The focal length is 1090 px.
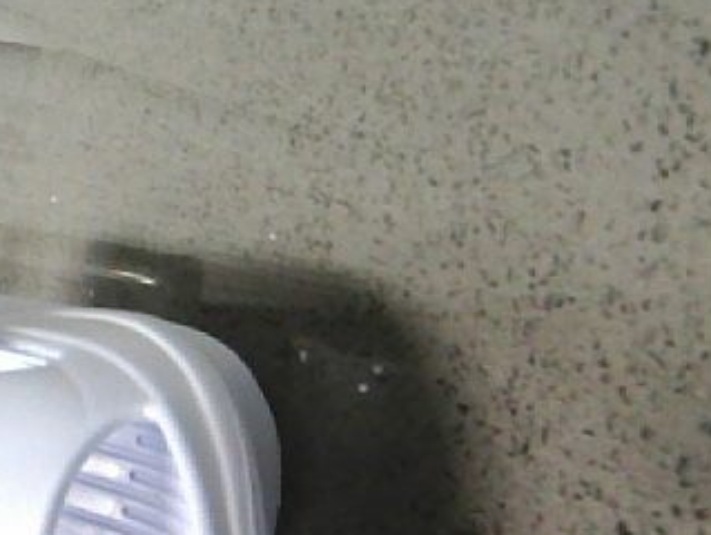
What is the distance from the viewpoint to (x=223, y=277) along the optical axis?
13.12 inches

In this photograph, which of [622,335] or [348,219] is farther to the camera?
[348,219]

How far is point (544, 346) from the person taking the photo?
0.692 feet

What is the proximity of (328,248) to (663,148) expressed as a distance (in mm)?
108

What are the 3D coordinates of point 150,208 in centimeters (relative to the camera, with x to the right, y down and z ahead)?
(-7.5, -2.2, 39.5)

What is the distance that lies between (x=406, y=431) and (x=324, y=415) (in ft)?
0.115

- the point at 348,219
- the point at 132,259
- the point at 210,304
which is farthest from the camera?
the point at 132,259

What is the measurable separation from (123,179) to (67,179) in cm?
7.4

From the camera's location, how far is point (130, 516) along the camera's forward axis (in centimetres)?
25.0

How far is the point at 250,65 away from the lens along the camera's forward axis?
0.343m

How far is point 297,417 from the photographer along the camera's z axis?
284mm

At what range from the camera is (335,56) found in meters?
0.298

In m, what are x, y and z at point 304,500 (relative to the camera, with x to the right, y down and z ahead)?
(-0.013, 0.059, 0.274)

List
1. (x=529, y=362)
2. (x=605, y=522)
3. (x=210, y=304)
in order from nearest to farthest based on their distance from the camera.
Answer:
(x=605, y=522) → (x=529, y=362) → (x=210, y=304)

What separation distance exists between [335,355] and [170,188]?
13.4 cm

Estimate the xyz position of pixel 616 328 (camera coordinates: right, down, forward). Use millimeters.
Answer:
(46, 11, 197)

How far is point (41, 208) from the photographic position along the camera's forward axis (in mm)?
516

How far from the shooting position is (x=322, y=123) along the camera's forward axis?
298mm

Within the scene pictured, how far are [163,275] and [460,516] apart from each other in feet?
0.596

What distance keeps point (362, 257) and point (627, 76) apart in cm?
8.6

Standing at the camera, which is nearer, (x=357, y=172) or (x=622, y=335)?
(x=622, y=335)

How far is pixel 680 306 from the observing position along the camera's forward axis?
18.6 cm
